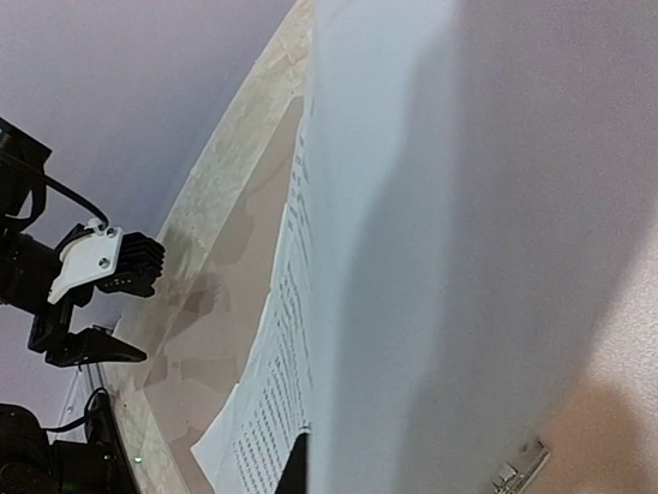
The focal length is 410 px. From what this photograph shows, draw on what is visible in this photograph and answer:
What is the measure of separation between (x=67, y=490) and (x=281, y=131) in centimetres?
39.6

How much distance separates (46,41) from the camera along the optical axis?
1.055 feet

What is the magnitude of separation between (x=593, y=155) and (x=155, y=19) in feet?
1.45

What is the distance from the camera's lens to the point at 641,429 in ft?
0.37

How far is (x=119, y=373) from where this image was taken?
40.0 cm

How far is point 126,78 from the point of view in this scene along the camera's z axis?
0.39 m

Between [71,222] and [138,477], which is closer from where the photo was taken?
[138,477]

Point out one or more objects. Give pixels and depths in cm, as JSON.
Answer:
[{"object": "small metal fitting", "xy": [512, 483], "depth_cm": 13.7}]

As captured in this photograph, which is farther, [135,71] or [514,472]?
[135,71]

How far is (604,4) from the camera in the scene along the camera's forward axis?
0.17 meters

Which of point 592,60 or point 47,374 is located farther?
point 47,374

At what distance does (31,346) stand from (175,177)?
10.69 inches

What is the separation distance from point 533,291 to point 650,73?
127 millimetres

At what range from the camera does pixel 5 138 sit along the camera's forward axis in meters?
0.22

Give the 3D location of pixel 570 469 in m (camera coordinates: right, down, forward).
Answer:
(0.094, 0.086, 0.124)

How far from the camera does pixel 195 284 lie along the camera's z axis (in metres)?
0.34

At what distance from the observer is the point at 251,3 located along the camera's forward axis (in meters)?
0.44

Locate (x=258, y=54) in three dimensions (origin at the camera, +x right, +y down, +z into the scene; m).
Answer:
(-0.079, -0.219, 0.429)
